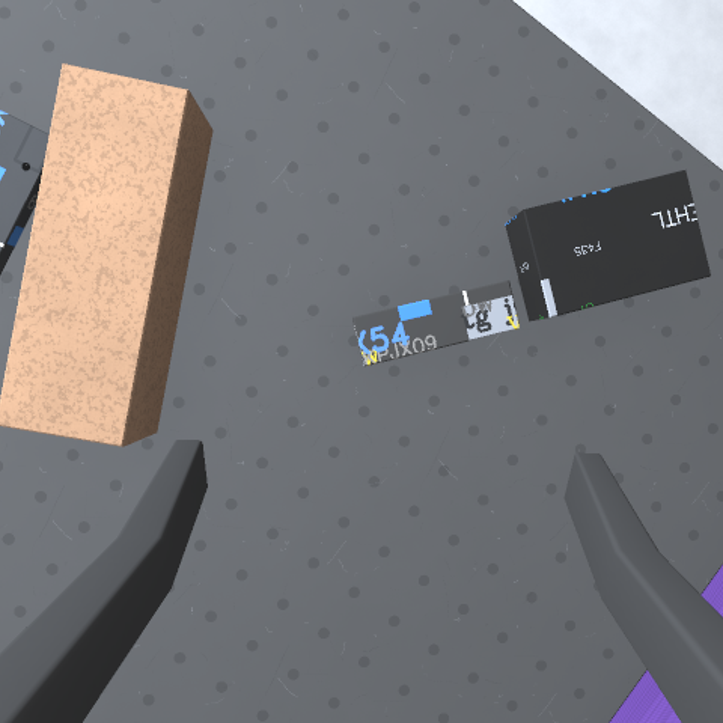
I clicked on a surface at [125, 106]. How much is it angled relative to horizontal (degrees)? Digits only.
0

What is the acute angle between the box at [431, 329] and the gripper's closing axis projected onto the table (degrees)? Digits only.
16

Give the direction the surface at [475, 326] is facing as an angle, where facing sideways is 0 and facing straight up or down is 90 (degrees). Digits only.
90

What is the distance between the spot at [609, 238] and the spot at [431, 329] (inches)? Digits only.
4

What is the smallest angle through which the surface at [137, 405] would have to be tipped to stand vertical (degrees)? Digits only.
1

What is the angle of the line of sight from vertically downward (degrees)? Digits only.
2

